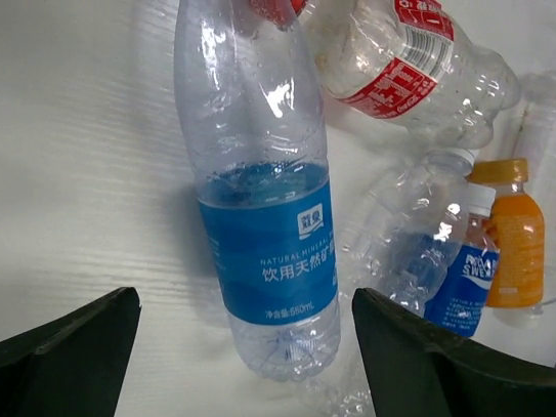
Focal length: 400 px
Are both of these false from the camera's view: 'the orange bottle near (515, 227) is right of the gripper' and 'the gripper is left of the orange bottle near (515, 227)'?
no
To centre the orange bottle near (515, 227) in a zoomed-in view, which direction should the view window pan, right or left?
right
